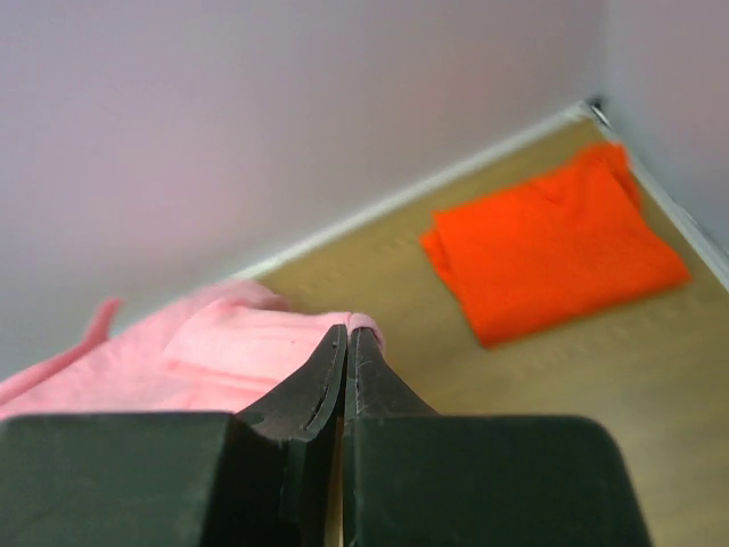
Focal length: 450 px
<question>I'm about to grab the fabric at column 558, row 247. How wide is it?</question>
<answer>Probably around 22.6 cm.</answer>
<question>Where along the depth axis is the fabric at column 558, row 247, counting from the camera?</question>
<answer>Looks like 52.3 cm.</answer>
